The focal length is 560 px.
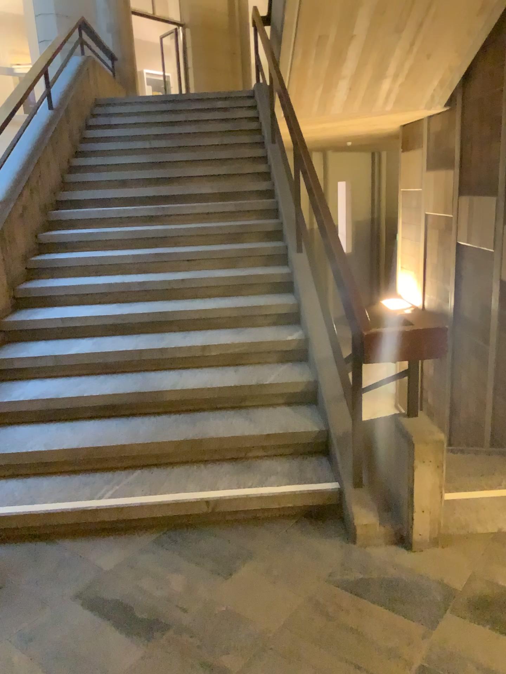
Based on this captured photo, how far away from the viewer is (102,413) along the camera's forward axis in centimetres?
307

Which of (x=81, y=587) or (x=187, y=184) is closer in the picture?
(x=81, y=587)

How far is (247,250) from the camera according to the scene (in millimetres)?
4332

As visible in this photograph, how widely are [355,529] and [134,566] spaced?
95cm

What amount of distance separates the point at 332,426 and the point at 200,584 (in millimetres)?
942

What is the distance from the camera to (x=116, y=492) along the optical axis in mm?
2602

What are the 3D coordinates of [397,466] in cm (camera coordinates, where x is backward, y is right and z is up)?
(-257, 67, -63)

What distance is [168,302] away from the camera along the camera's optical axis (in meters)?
3.76

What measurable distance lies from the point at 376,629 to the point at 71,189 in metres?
4.28

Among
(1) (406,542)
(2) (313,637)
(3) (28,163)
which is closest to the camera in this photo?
(2) (313,637)

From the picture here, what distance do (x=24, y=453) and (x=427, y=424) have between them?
2.01 meters

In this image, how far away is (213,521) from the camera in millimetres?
2557

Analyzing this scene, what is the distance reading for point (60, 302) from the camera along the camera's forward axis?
3.78m

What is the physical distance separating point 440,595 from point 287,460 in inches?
38.7

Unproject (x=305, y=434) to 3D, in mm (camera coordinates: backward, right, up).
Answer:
(-2887, 278, -542)

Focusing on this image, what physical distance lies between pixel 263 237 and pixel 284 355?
4.62 feet

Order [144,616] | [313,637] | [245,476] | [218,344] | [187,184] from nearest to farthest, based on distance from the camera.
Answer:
[313,637] → [144,616] → [245,476] → [218,344] → [187,184]

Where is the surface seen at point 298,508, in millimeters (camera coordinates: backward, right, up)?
(-2576, 212, -824)

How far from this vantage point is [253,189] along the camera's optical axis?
4910 mm

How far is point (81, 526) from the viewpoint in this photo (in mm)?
2541

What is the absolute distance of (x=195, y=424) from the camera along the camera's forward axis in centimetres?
300

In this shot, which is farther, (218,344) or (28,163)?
(28,163)

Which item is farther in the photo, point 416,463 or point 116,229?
point 116,229
